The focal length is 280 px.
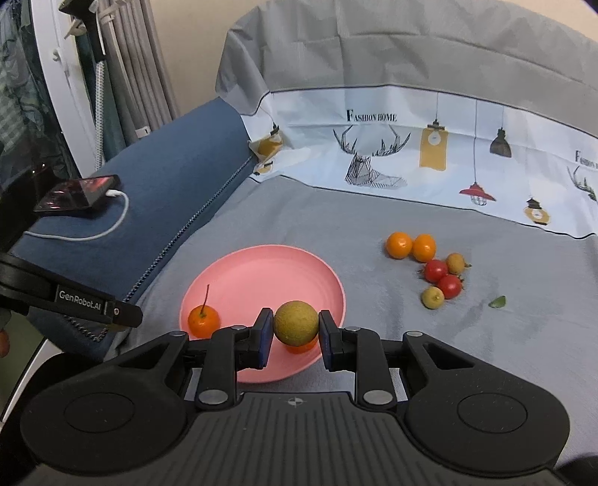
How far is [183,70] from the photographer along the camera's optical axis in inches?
32.38

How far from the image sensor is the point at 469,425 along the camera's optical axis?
0.04 meters

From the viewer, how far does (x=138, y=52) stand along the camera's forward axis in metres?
0.67

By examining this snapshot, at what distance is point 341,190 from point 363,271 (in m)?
0.21

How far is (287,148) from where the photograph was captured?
0.65 metres

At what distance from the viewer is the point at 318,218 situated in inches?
18.34

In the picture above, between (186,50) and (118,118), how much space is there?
0.35 metres

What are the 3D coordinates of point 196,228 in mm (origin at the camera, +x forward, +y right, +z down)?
(468, -175, -39)

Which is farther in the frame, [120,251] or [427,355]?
[120,251]

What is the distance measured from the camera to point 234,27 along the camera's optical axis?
0.52 metres

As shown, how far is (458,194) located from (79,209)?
0.62 metres

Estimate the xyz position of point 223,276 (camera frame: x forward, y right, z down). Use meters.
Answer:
(0.373, -0.100, 0.034)

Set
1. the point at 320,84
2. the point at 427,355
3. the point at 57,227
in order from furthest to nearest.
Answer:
1. the point at 320,84
2. the point at 57,227
3. the point at 427,355

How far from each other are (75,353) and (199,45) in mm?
979

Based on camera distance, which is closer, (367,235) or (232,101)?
(367,235)

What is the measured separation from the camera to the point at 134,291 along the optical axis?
0.34 meters

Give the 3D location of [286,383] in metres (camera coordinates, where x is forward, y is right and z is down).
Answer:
(0.268, -0.011, 0.137)

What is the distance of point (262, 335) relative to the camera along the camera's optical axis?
0.350ft

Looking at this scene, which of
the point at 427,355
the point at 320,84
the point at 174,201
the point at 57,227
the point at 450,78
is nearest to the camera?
the point at 427,355

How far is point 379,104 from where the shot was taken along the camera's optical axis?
20.91 inches

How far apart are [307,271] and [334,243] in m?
0.08

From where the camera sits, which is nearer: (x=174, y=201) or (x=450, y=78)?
(x=174, y=201)

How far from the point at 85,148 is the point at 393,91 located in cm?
108.1
